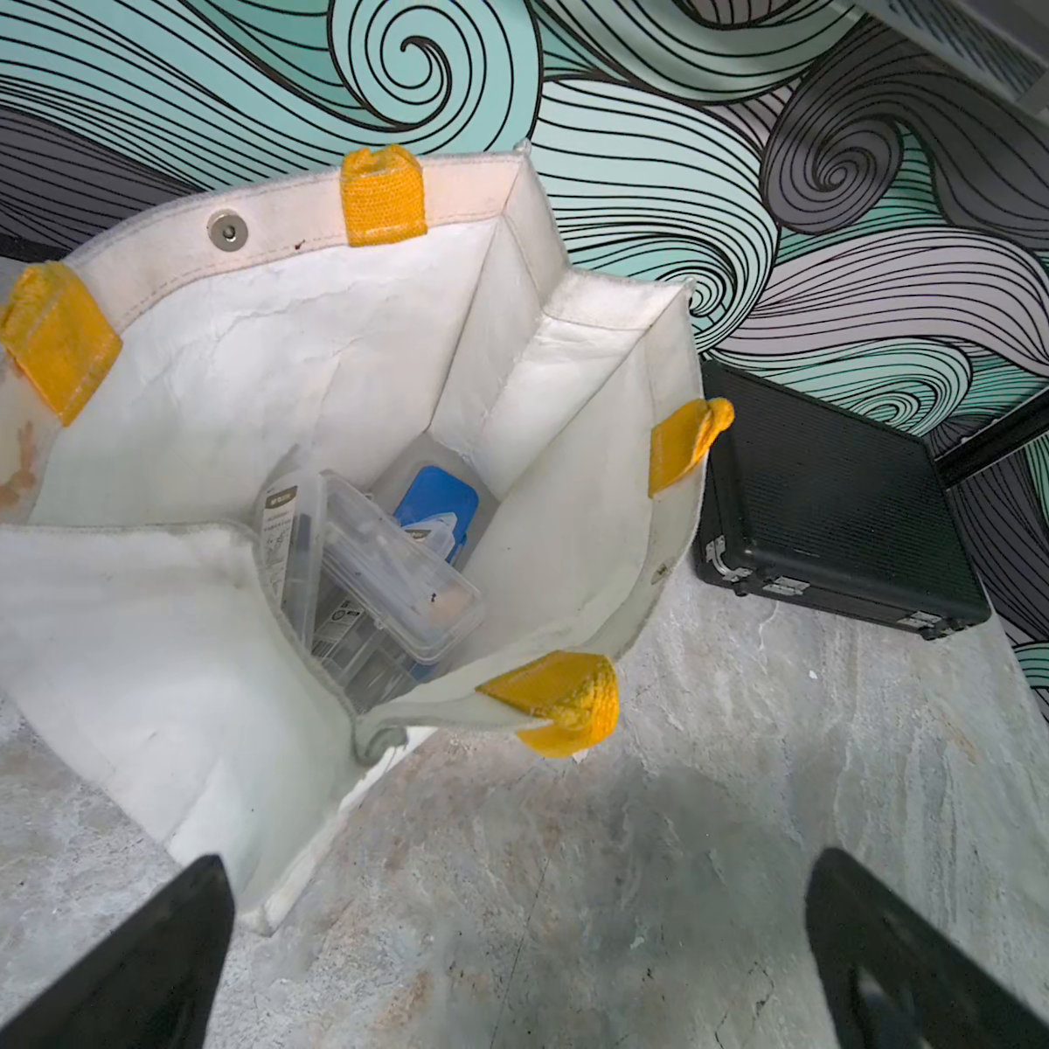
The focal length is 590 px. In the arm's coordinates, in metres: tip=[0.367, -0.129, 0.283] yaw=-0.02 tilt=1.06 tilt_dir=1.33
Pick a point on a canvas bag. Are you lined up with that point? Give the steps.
Canvas bag: at (348, 311)
Spot straight below the gripper: (334, 906)
Offset right in the picture ≈ -0.048 m, ignoring height (the point only appears right of the landing spot because of the viewpoint)
Offset up in the picture ≈ 0.236 m
Picture right, in the arm's axes = (cos(yaw), sin(yaw)) = (cos(-0.02), sin(-0.02)) = (1.000, -0.020)
Picture up, in the arm's axes = (-sin(yaw), cos(yaw)) = (0.020, 1.000)
Move = offset right * picture right + offset up * picture up = -0.048 * (1.000, -0.020) + 0.236 * (0.020, 1.000) = (-0.043, 0.237) m
New position = tip + move = (0.367, -0.129) + (-0.043, 0.237) = (0.324, 0.108) m
Distance to move = sqrt((-0.043)^2 + 0.237^2) = 0.241 m
Lined up (within 0.02 m)? 0.241 >= 0.02, so no
